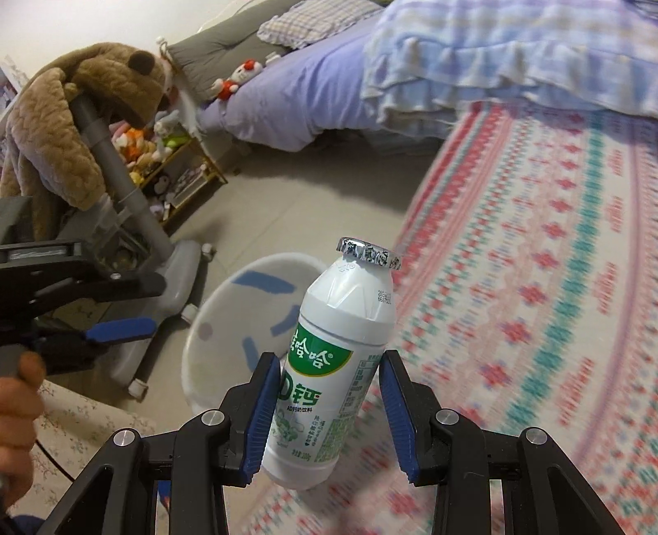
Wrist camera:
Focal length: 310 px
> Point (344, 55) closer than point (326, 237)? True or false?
True
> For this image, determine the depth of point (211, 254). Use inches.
~42.0 inches
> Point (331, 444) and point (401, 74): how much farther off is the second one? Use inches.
~9.8 inches
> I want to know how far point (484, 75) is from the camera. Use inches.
~10.6 inches
